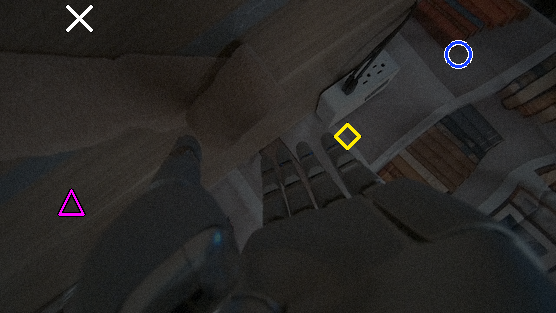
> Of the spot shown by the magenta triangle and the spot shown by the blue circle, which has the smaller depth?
the spot shown by the magenta triangle
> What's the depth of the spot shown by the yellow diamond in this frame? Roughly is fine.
0.39 meters
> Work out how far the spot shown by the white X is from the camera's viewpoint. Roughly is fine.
0.09 meters
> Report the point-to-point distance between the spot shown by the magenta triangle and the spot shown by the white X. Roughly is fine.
0.18 meters
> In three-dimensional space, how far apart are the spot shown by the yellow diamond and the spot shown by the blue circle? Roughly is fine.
0.23 meters
